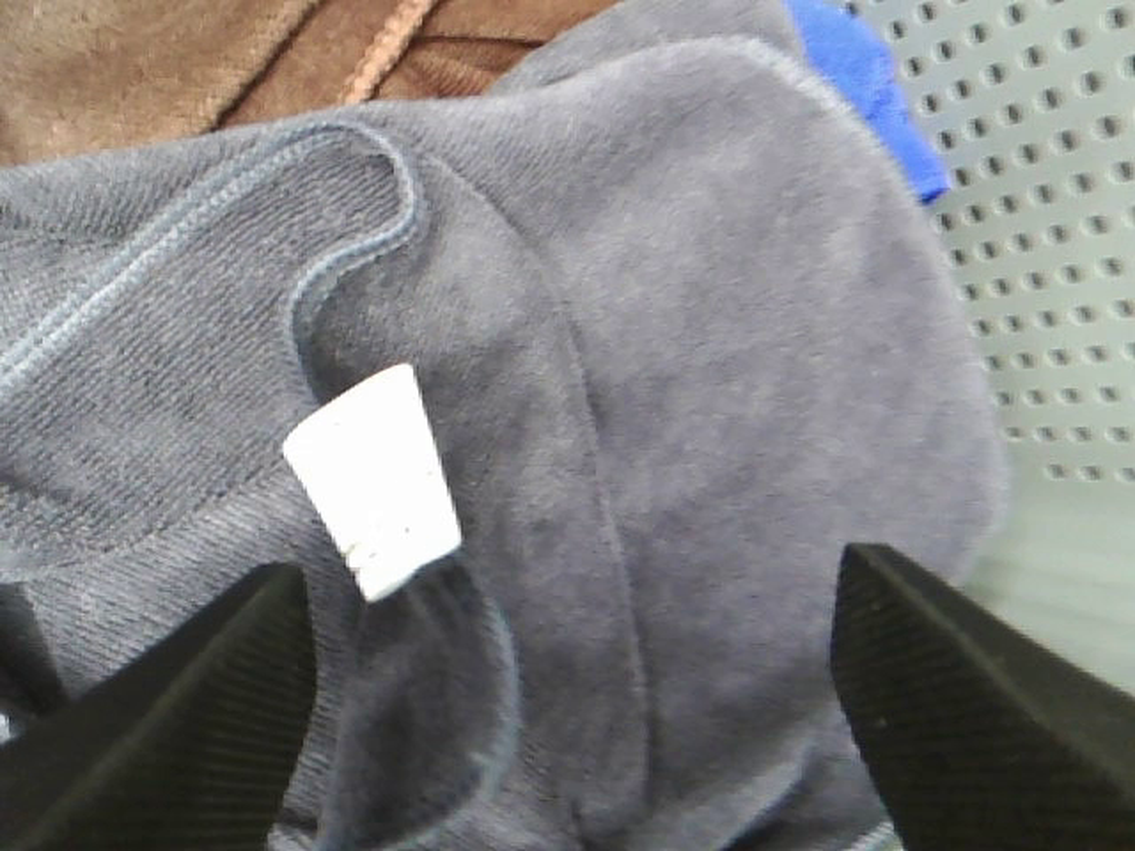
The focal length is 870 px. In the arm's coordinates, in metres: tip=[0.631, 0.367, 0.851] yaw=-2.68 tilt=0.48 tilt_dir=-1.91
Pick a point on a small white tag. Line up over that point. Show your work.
Small white tag: pixel (364, 460)
Where the gripper would land: (473, 548)
Gap right in the picture ≈ -0.026 m
Gap up in the picture ≈ 0.022 m
Picture right, in the arm's axes = (cos(yaw), sin(yaw)) = (cos(-2.68), sin(-2.68)) = (-0.895, -0.445)
Picture up, in the arm's axes = (-sin(yaw), cos(yaw)) = (0.445, -0.895)
Move = gap right · picture right + gap up · picture up = -0.026 · (-0.895, -0.445) + 0.022 · (0.445, -0.895) = (0.033, -0.008) m
New position = tip + move = (0.631, 0.367) + (0.033, -0.008) = (0.664, 0.359) m
Distance to move = √(0.033² + (-0.008)²) = 0.034 m
Already lined up (within 0.02 m)? 0.034 ≥ 0.02, so no
